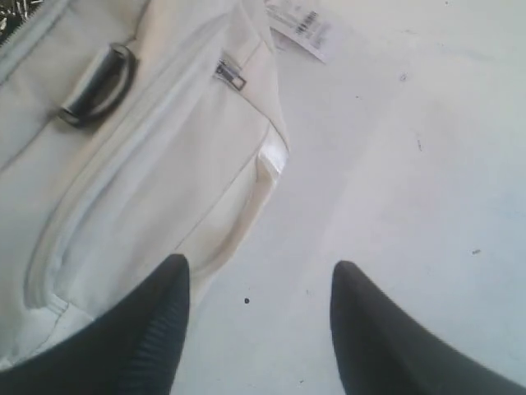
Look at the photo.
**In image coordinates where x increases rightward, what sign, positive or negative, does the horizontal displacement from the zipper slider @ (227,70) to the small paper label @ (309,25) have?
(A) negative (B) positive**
(B)

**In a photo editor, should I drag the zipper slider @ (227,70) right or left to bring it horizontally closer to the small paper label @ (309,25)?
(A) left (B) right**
(B)

